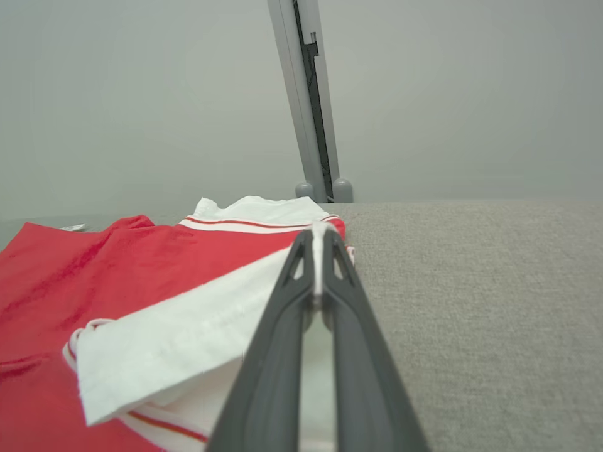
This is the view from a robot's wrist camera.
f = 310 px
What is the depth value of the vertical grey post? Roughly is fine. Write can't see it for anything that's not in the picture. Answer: About 0.53 meters.
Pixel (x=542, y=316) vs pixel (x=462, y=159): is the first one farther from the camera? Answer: nope
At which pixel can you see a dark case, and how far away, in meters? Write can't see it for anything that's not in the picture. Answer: can't see it
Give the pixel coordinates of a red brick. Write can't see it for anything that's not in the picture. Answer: can't see it
